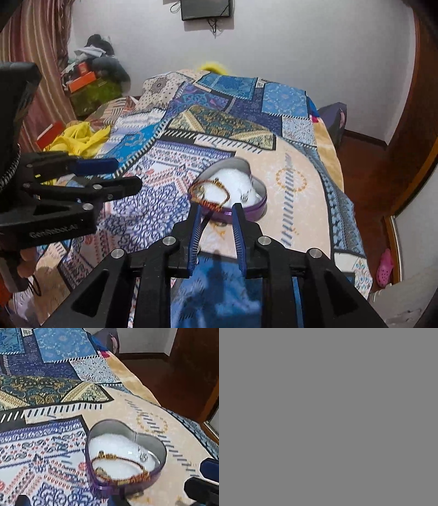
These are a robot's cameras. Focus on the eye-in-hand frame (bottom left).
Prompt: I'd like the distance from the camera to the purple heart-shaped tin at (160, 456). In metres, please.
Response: 0.235

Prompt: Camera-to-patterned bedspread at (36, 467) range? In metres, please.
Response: 0.229

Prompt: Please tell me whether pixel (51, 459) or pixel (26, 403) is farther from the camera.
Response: pixel (26, 403)

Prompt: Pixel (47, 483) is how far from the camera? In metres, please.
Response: 0.217

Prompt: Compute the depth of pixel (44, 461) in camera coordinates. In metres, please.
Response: 0.239

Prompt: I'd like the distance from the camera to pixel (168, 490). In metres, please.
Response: 0.225

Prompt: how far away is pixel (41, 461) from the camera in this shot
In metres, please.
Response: 0.237

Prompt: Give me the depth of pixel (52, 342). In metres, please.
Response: 0.663

